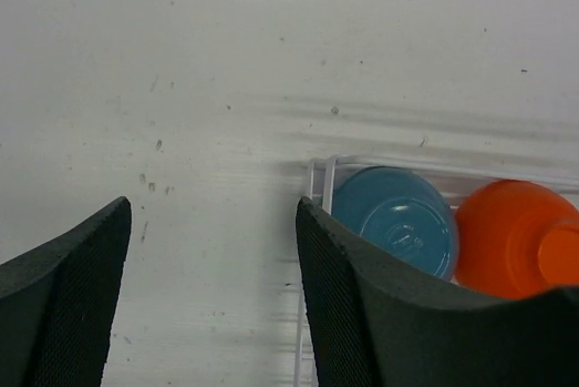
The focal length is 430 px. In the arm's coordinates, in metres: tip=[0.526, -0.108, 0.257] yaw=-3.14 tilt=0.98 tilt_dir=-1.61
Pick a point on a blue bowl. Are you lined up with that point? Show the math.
Blue bowl: pixel (397, 220)
Going straight down, the gripper lands at: (201, 220)
Error right in the picture ≈ 0.139 m
Error up in the picture ≈ 0.001 m
Picture right, in the arm's axes = (cos(yaw), sin(yaw)) = (cos(-3.14), sin(-3.14)) = (-1.000, -0.002)
Picture up, in the arm's axes = (-sin(yaw), cos(yaw)) = (0.002, -1.000)
Move = error right * picture right + error up * picture up = 0.139 * (-1.000, -0.002) + 0.001 * (0.002, -1.000) = (-0.139, -0.001) m
Target = tip + move = (0.526, -0.108) + (-0.139, -0.001) = (0.387, -0.109) m
Distance to move = sqrt((-0.139)^2 + (-0.001)^2) = 0.139 m
Lined up (within 0.02 m)? 0.139 >= 0.02, so no
